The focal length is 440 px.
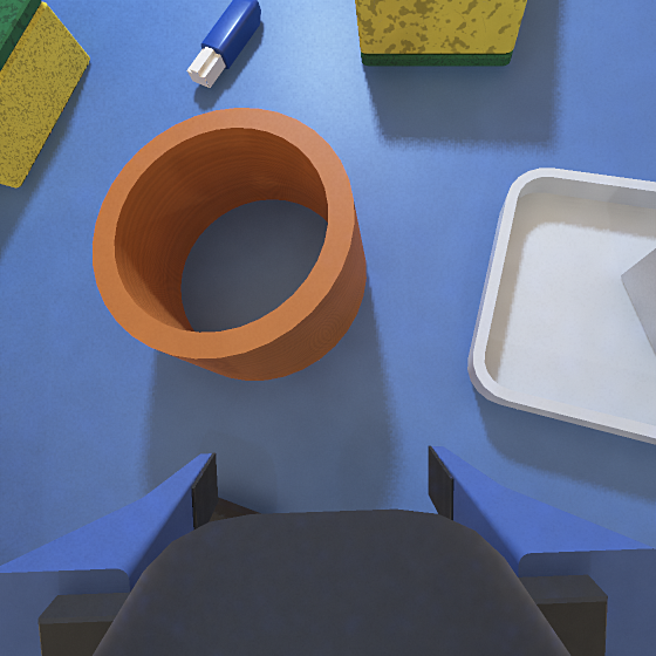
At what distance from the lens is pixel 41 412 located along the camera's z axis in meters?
0.194

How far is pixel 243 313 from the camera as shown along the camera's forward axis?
190 mm

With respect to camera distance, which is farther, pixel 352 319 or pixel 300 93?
pixel 300 93

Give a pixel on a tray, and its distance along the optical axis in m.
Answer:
(568, 303), 0.165 m

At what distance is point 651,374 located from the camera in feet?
0.507

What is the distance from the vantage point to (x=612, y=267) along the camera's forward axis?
166 millimetres

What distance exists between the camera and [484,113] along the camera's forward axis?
196 millimetres

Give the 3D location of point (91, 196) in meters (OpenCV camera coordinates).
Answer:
(-0.119, -0.067, 0.220)

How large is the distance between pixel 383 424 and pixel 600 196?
4.85 inches

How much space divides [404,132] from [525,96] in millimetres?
55

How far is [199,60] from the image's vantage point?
21.6 centimetres

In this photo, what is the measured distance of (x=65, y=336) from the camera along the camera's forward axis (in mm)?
202

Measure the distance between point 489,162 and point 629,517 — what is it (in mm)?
146

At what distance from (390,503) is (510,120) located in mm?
170

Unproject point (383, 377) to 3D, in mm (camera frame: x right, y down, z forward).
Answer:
(22, 20, 173)

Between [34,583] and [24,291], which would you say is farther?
[24,291]

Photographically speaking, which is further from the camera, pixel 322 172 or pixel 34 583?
pixel 322 172

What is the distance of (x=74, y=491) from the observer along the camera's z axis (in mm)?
182

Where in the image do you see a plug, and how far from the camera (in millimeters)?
(225, 41), 217 millimeters
